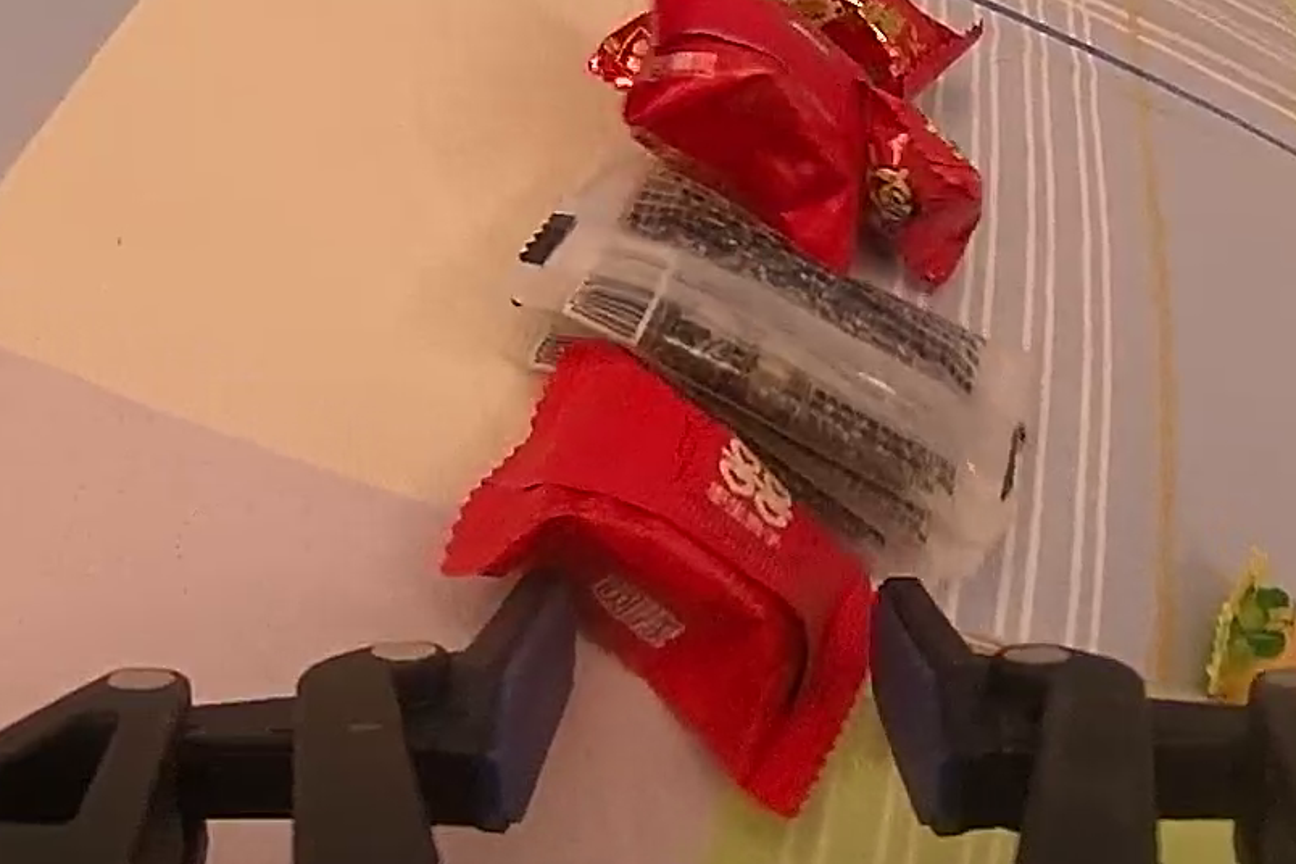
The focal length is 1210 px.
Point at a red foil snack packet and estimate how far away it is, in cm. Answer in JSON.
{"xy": [703, 581], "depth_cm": 15.1}
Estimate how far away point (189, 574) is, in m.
0.159
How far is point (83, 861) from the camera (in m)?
0.062
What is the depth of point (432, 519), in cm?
17.8
